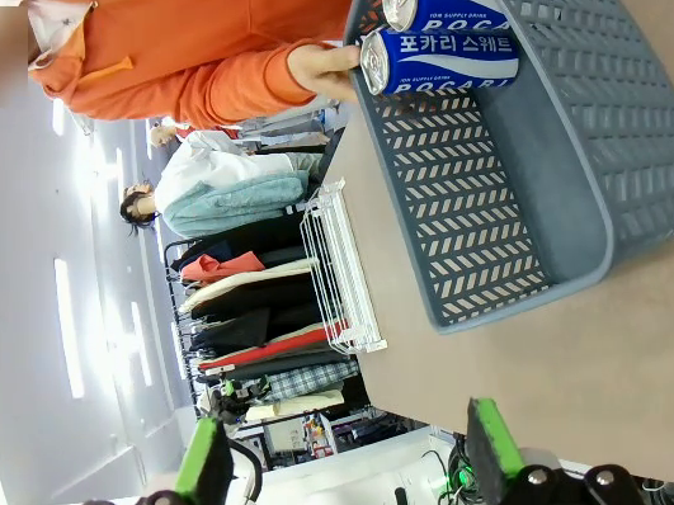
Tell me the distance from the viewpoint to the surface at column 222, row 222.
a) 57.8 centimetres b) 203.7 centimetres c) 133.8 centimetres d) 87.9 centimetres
b
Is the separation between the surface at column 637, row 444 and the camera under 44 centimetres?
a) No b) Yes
b
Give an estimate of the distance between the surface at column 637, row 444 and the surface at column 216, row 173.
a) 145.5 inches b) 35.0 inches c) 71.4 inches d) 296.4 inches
c
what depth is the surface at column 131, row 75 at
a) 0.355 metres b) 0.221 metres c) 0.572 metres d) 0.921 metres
c
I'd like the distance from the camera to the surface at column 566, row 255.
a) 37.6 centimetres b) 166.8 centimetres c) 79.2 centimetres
a
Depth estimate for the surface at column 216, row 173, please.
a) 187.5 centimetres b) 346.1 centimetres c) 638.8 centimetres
a
